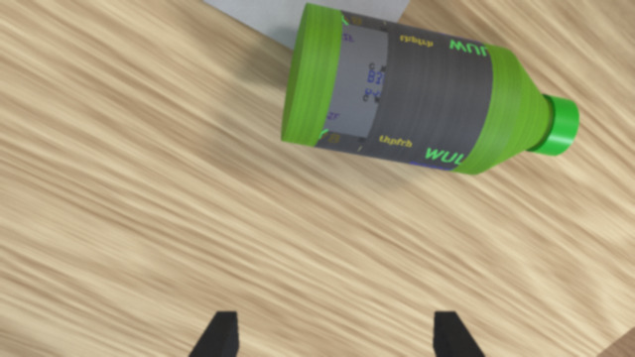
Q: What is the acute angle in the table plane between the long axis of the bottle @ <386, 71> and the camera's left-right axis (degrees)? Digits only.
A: 13
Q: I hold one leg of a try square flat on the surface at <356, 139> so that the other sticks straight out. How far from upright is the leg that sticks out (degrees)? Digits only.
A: 30
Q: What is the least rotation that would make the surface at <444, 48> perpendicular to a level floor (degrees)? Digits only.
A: 28
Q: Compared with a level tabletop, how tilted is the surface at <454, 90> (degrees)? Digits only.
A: 27
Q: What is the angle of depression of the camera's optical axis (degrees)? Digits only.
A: 62
